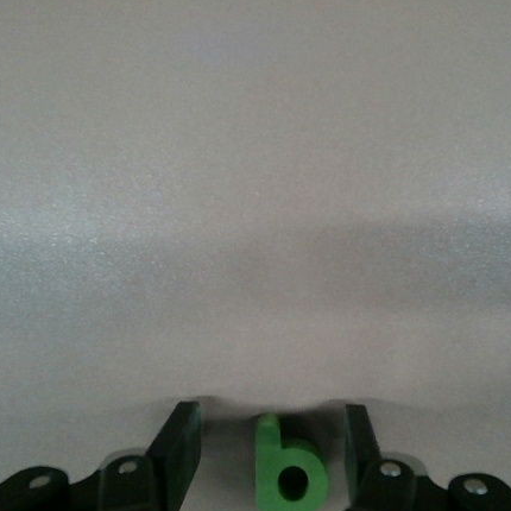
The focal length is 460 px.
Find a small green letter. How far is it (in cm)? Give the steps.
Location: (291, 474)
Edge pixels: (256, 464), (322, 464)
Apparent size = 322 - 256 = 66 px
Actual size ≈ 2.2 cm
Depth = focal length · actual size / apparent size = 460 · 2.2 / 66 = 15.3 cm
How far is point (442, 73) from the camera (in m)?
0.15
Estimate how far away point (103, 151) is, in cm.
15.5
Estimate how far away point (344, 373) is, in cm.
15.8
